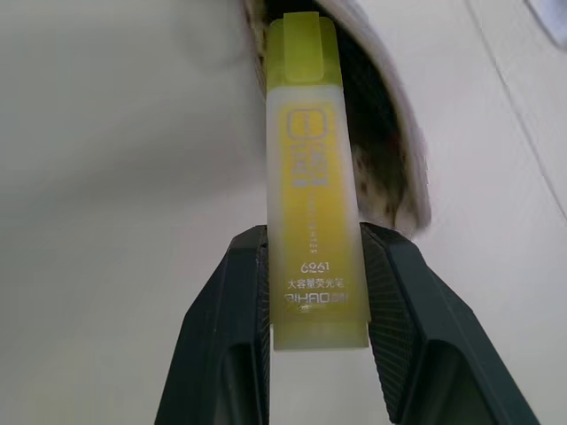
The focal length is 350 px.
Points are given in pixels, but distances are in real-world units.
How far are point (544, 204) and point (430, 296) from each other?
0.948 feet

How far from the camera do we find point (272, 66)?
0.11 meters

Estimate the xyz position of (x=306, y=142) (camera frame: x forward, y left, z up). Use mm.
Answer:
(95, -8, 19)

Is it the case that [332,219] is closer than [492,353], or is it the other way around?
[492,353]

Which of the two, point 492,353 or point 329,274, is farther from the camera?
point 329,274

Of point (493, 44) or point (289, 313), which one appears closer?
point (289, 313)

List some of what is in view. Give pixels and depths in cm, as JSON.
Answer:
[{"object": "highlighter", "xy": [312, 213], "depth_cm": 8.8}]

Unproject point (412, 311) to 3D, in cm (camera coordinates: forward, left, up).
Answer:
(6.1, -2.3, -1.7)

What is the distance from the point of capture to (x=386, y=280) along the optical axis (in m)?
0.07

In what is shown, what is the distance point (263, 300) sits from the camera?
7.0 centimetres

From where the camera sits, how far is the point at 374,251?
8.0cm

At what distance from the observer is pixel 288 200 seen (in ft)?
0.29

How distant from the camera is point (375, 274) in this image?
7.8 cm

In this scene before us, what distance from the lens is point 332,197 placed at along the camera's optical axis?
0.09 metres

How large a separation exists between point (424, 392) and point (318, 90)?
0.262 ft

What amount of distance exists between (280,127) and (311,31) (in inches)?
1.39

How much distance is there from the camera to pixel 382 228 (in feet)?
0.29
